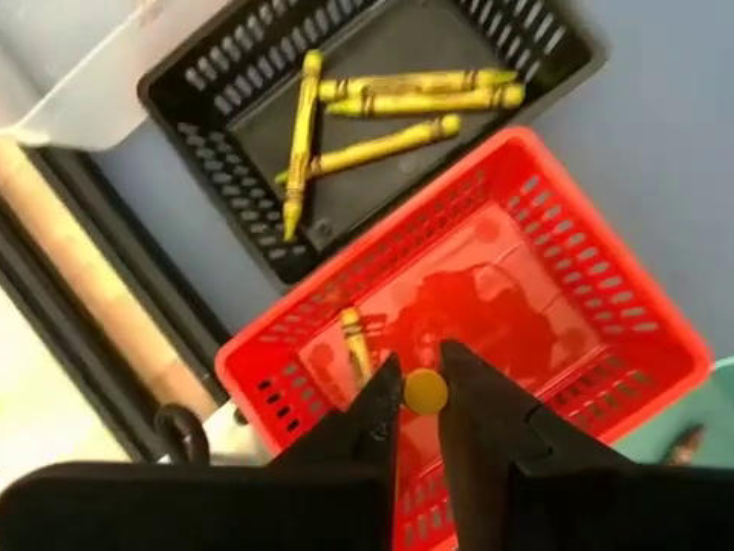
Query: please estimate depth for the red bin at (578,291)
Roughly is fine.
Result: 22 centimetres
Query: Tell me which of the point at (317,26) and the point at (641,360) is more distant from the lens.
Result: the point at (317,26)
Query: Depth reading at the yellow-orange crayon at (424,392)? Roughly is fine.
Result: 9 centimetres
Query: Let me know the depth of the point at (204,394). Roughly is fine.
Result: 25 centimetres
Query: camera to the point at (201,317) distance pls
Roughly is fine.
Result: 24 centimetres
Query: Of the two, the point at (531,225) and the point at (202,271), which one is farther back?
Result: the point at (202,271)
